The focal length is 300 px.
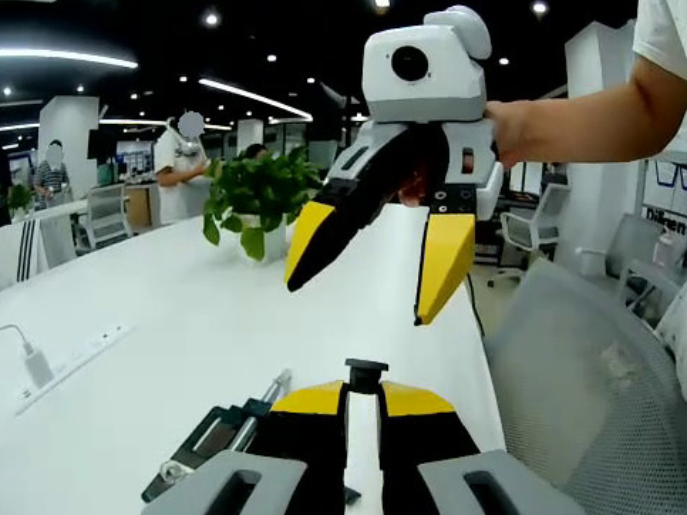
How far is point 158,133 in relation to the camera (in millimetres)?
5133

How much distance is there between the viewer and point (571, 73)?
1784 millimetres

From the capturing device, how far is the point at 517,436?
10.15 inches

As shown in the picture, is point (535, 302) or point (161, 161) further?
point (161, 161)

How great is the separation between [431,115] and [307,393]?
0.170m

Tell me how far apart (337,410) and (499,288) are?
2.546 metres

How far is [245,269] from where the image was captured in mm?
737

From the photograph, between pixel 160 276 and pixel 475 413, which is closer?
pixel 475 413

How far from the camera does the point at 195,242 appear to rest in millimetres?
968

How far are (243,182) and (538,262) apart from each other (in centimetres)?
65.7

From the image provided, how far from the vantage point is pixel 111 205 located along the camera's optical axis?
7.804ft

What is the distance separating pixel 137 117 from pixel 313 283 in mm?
6488

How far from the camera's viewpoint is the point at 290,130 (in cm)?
553.2

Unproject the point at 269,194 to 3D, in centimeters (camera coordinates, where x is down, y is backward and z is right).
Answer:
(-15.3, -70.3, -18.0)

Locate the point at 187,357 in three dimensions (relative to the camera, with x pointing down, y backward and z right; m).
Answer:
(0.148, -0.384, -0.232)

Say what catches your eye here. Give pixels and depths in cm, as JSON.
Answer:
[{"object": "plant", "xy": [258, 195], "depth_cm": 71.1}]

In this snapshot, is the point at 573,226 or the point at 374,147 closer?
the point at 374,147

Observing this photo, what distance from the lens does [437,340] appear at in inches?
17.96
